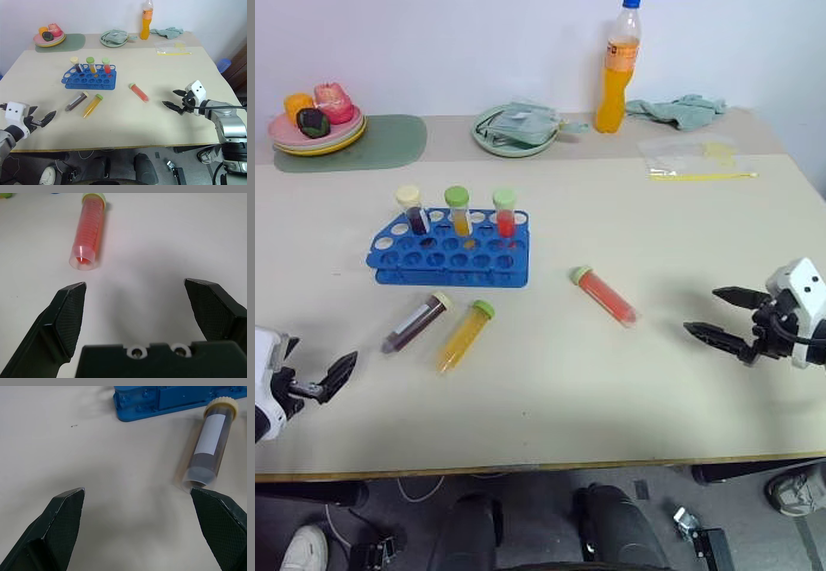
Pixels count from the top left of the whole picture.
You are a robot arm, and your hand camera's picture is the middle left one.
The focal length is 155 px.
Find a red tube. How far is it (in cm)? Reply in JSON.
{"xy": [88, 236], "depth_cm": 17.4}
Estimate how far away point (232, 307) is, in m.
0.063
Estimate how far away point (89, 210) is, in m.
0.193
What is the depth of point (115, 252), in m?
0.183
